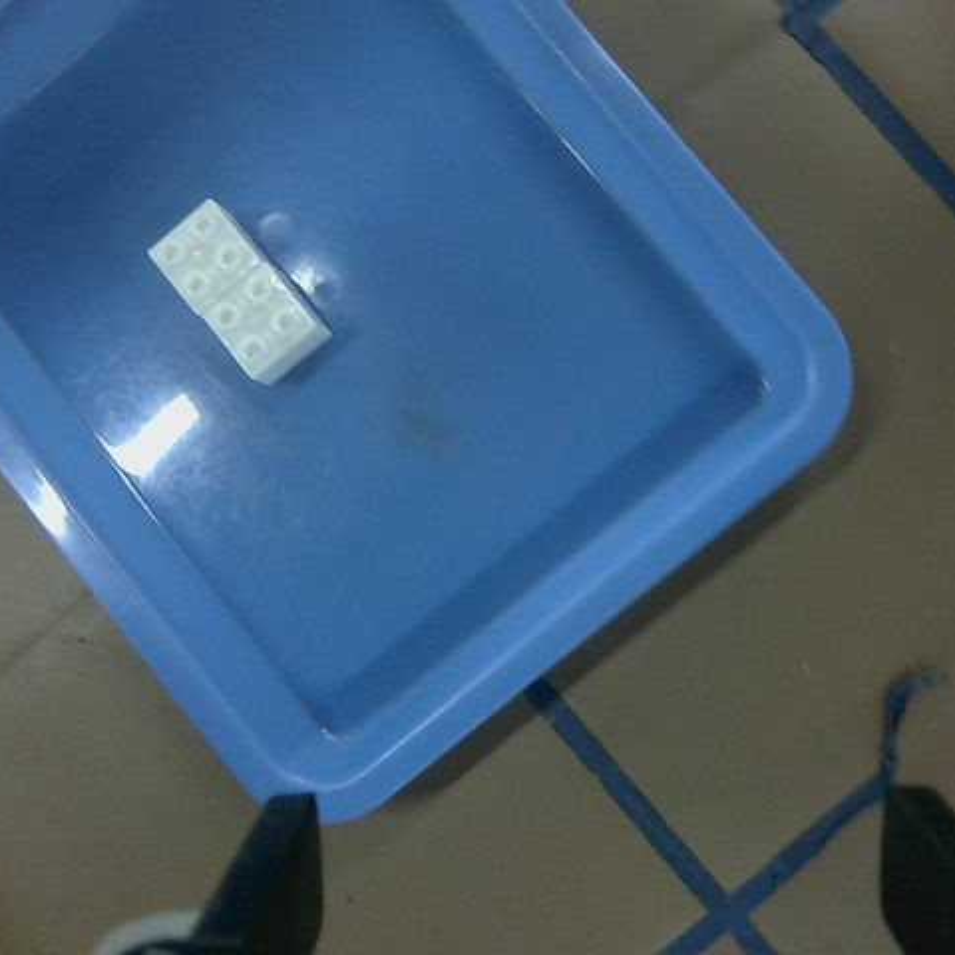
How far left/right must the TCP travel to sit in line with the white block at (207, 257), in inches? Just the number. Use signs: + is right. -5.1
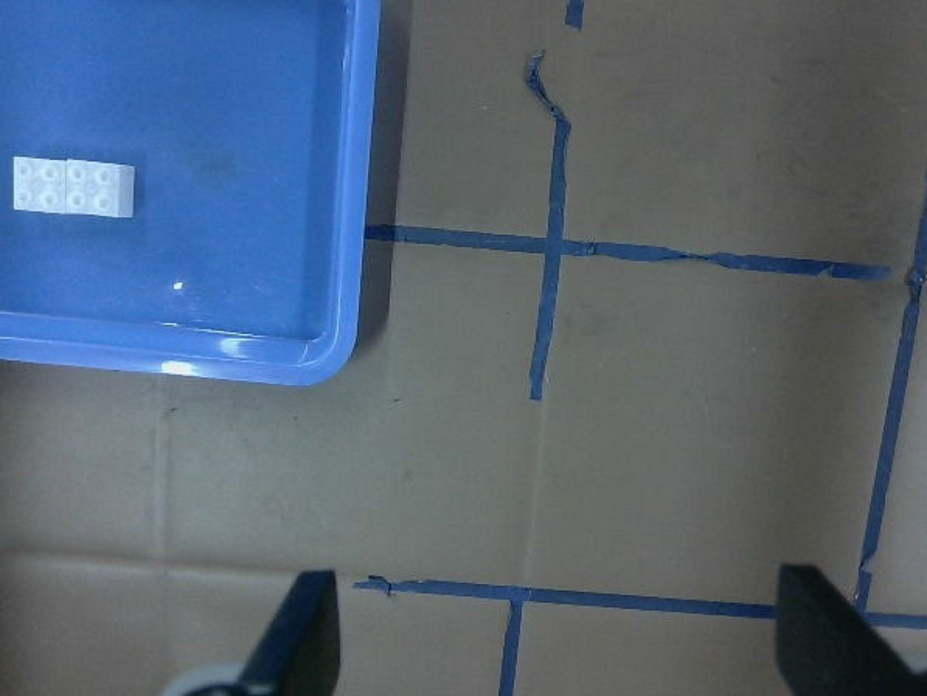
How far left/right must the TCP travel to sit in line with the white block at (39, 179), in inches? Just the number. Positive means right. -11.5
